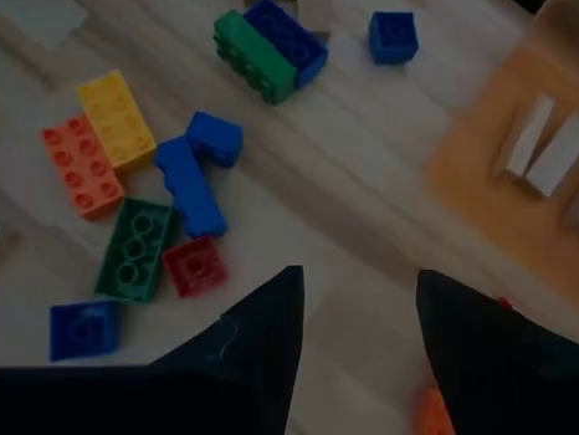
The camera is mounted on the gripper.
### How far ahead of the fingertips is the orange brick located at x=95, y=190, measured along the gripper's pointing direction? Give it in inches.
5.9 in

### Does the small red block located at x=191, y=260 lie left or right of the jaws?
Left

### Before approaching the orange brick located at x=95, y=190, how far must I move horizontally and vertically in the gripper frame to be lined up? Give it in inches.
6.3 in to the left; 0.8 in down

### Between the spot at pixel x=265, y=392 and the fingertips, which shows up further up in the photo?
The fingertips

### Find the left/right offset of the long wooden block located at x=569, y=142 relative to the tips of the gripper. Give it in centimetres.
18.1 cm to the right

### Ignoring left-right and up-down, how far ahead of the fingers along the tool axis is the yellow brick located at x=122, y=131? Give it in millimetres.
173 mm

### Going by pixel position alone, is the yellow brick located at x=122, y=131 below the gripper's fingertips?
No

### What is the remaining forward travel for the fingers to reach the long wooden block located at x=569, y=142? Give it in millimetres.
220 mm

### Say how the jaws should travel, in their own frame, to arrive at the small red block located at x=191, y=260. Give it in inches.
3.8 in to the left; 2.5 in down; 5.3 in forward

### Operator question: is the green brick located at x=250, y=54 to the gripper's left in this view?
Yes

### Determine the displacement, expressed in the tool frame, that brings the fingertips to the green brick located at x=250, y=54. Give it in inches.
2.5 in to the left; 2.4 in up; 8.0 in forward

